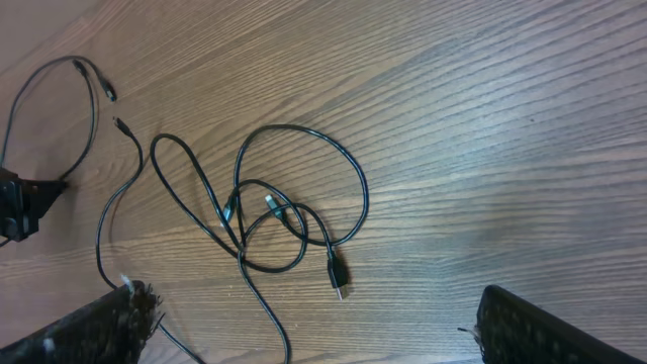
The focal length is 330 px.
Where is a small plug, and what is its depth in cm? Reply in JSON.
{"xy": [338, 272], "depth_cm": 34.3}
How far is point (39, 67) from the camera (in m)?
0.596
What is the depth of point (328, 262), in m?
0.347
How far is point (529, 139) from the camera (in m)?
0.273
